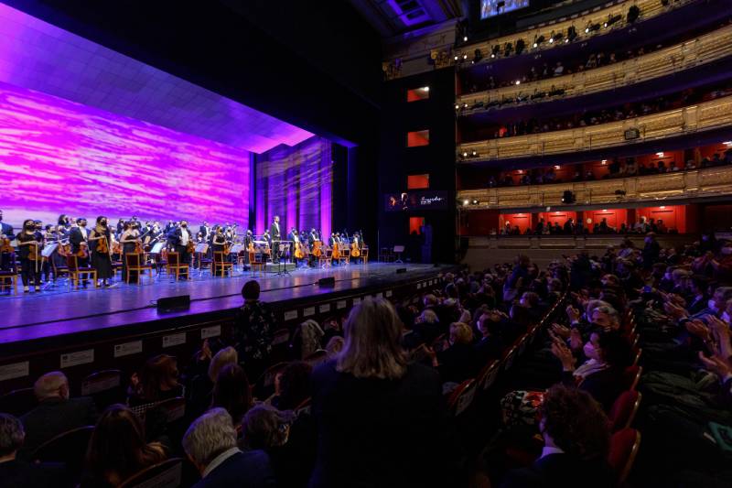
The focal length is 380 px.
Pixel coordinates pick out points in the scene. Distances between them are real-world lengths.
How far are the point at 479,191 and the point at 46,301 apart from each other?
15.2 meters

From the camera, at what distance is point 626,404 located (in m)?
1.78

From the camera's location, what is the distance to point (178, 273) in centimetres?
873

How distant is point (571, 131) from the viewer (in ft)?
50.2

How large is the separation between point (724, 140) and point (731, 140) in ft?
0.57

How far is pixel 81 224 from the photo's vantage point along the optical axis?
24.9 ft

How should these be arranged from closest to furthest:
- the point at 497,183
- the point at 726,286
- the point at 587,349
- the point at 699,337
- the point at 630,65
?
the point at 587,349 → the point at 699,337 → the point at 726,286 → the point at 630,65 → the point at 497,183

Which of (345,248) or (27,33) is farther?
(345,248)

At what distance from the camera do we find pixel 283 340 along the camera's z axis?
14.8 ft

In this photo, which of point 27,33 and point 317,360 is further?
point 27,33

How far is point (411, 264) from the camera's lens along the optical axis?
1511 cm

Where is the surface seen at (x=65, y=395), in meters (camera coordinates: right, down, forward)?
(-1.70, 0.86, 2.15)

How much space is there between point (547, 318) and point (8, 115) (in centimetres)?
1313

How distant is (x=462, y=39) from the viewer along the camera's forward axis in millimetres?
17203

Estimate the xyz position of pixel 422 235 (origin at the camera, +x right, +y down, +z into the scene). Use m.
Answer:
(2.37, -0.35, 15.98)

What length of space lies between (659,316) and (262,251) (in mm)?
8916

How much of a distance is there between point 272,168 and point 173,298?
14405mm

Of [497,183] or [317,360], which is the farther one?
[497,183]

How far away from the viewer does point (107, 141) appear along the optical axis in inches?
462

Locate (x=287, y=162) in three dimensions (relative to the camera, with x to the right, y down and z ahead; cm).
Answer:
(-371, -386, 1800)

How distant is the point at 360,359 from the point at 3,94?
13.2 metres

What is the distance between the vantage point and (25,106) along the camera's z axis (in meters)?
10.0

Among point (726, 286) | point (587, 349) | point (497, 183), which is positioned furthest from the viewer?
point (497, 183)
